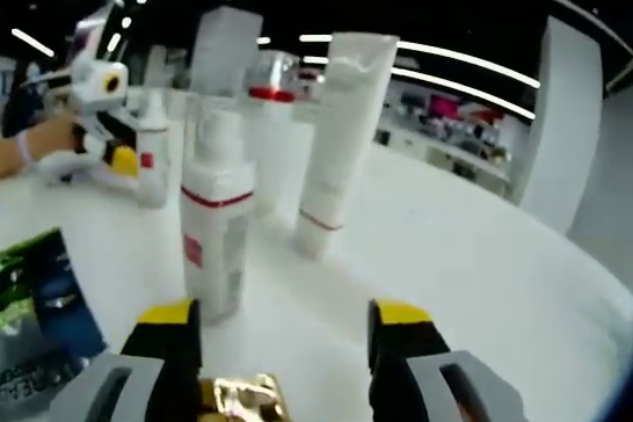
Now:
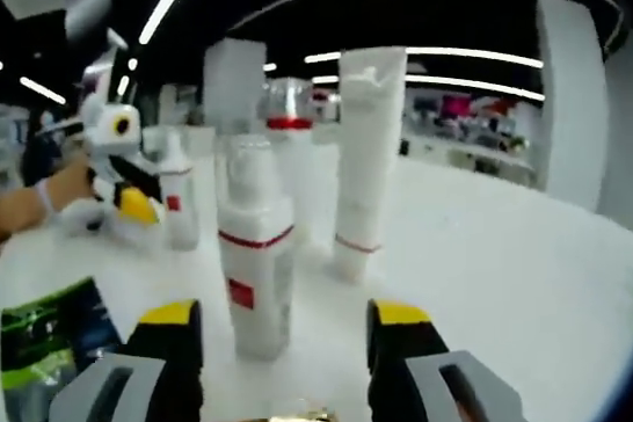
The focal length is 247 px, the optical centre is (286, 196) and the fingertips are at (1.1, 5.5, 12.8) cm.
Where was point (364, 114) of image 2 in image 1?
[345, 97]
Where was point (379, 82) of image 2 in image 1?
[365, 69]
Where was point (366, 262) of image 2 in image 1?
[330, 240]
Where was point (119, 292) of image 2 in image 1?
[84, 244]
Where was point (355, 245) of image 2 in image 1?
[319, 221]
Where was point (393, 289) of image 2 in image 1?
[355, 271]
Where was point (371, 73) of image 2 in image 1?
[358, 58]
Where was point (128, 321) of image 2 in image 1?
[89, 273]
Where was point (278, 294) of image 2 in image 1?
[228, 256]
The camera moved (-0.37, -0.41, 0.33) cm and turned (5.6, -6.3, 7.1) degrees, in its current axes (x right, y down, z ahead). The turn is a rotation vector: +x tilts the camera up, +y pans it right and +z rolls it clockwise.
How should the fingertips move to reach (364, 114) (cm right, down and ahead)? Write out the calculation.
In image 1: (345, 97)
Lens distortion: small
Without the rotation = (345, 97) rotated by (-5.6, 6.3, -7.1) degrees = (361, 113)
Disparity in x = 361 - 364 = -3 px, too small to triangulate
Estimated depth ≈ 16.3 cm
Right of the camera ≈ 5.5 cm
Down from the camera ≈ -5.9 cm
From the fingertips = (right, down, depth) - fingertips = (5.5, -5.9, 16.3) - (1.1, 5.5, 12.8) = (4.4, -11.4, 3.5) cm
Between the fingers? no
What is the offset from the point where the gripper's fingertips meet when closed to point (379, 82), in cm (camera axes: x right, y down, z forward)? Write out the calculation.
In image 1: (365, 69)
Lens distortion: too large to triangulate
Estimated depth ≈ 14.8 cm
Right of the camera ≈ 6.4 cm
Down from the camera ≈ -7.8 cm
From the fingertips = (right, down, depth) - fingertips = (6.4, -7.8, 14.8) - (1.1, 5.5, 12.8) = (5.3, -13.3, 2.0) cm
Between the fingers? no
